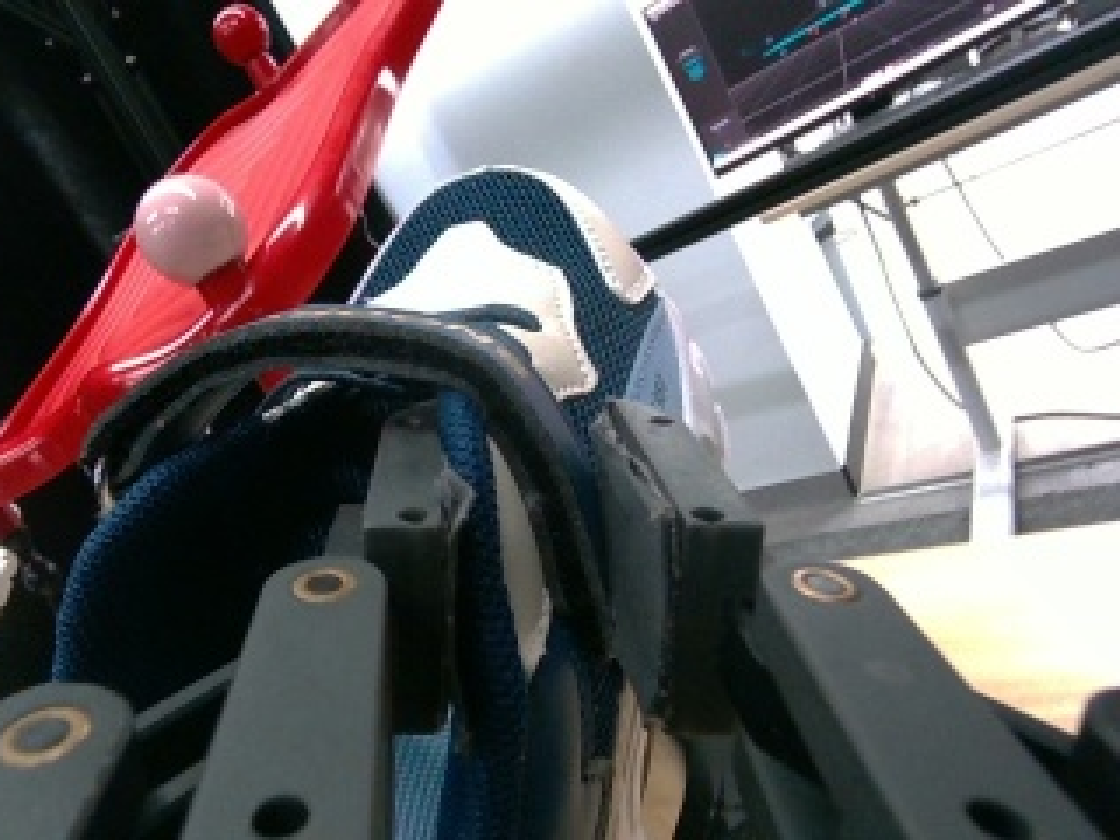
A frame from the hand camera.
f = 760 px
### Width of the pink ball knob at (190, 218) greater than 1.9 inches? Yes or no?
No.

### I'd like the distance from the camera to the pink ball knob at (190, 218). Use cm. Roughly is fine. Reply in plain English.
Along the camera's viewing axis, the pink ball knob at (190, 218) is 21 centimetres out.

